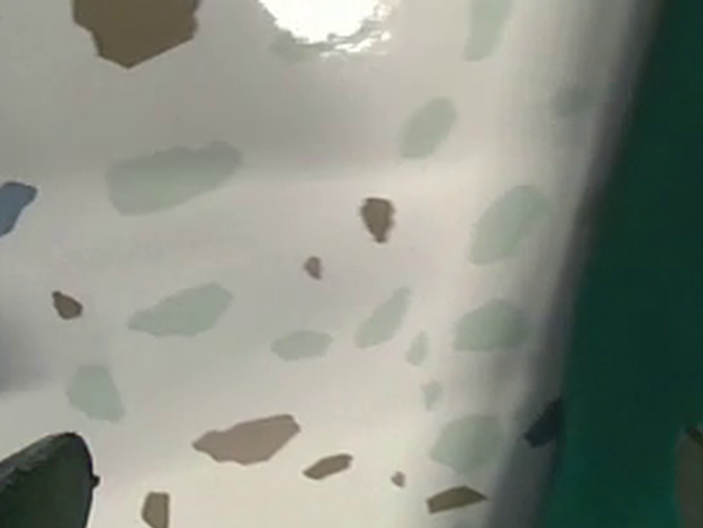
> How much further from the camera does the spot at pixel (x=446, y=454) appear to be than the spot at pixel (x=140, y=243) in inches?
2.6 inches
> How much further from the camera does the spot at pixel (x=547, y=227) appear to be than the spot at pixel (x=681, y=73) in inches?
1.3 inches
> How far off is the spot at pixel (x=681, y=73) from the spot at pixel (x=554, y=343) in inches?
3.0 inches
> Depth of the spot at pixel (x=554, y=343) from the viewer in inches?
8.8 inches
> What's the distance from my viewpoint to the spot at pixel (x=276, y=508) in inches?
8.2 inches
> What's the z-distance of the spot at pixel (x=500, y=346) from the camera in inches?
8.4 inches
